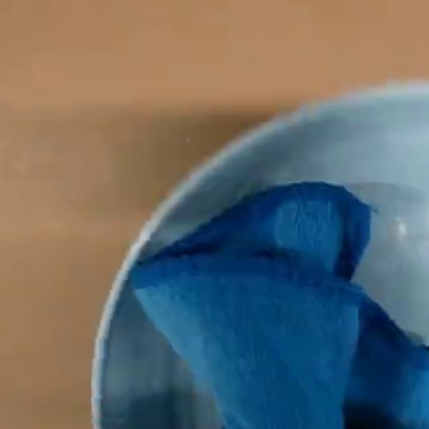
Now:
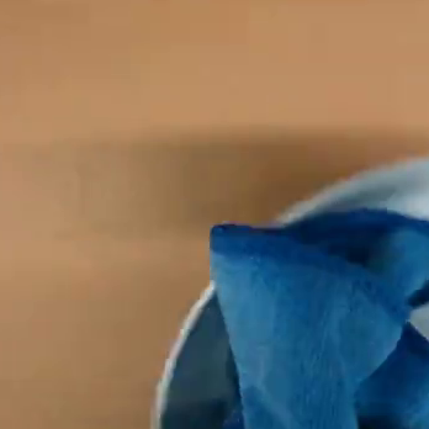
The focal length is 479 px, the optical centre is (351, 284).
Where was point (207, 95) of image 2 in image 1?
[155, 18]
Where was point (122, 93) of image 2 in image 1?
[62, 12]
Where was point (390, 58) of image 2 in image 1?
out of view
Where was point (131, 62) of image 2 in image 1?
out of view
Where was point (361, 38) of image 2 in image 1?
out of view
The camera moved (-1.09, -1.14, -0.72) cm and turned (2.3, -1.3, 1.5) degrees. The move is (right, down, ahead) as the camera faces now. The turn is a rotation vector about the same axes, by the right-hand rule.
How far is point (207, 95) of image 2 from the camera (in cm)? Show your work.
Same point in image 1: (155, 18)
Lens distortion: too large to triangulate
Depth by eye: about 15.1 cm
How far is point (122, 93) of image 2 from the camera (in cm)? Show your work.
Same point in image 1: (62, 12)
Lens distortion: too large to triangulate
Depth by eye: about 15.4 cm
